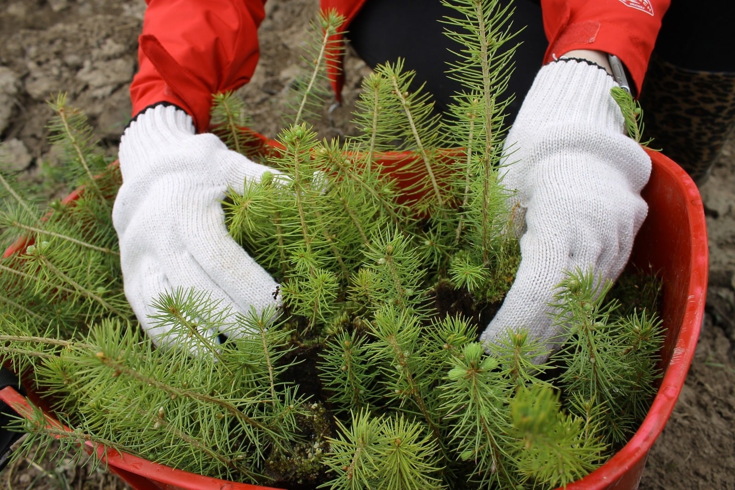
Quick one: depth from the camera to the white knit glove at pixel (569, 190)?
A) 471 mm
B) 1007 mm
A) 471 mm
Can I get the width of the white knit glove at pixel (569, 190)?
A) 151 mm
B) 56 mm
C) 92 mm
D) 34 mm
C) 92 mm
